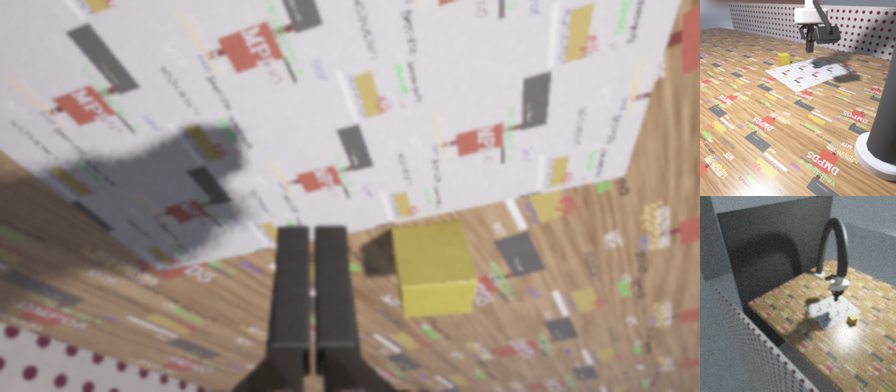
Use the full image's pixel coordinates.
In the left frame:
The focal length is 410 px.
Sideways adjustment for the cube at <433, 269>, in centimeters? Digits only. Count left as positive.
-7.0
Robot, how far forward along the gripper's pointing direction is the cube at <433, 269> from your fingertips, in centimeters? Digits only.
4.4
